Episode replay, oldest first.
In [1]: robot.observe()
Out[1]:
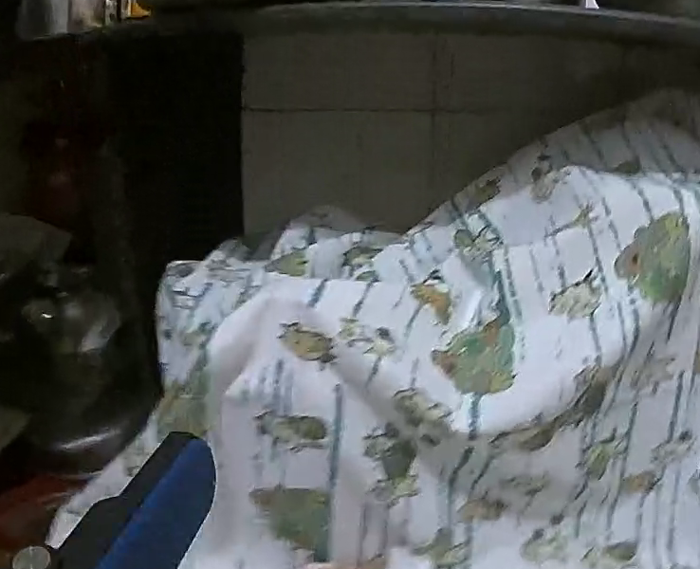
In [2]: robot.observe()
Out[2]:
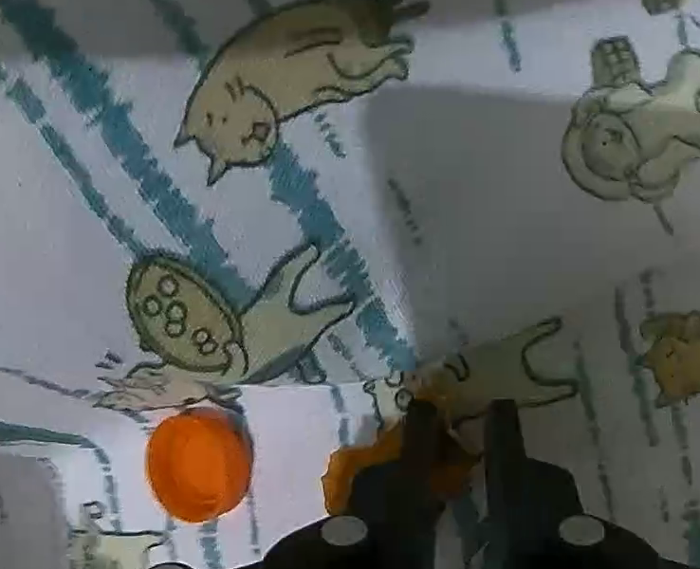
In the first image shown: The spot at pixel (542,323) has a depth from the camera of 42.0 centimeters.
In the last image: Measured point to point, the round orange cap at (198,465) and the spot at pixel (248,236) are 9.1 centimeters apart.
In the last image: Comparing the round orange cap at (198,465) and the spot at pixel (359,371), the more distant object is the round orange cap at (198,465).
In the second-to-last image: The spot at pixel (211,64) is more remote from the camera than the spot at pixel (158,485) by 65.6 centimeters.
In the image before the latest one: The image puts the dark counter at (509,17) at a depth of 37.8 centimeters.
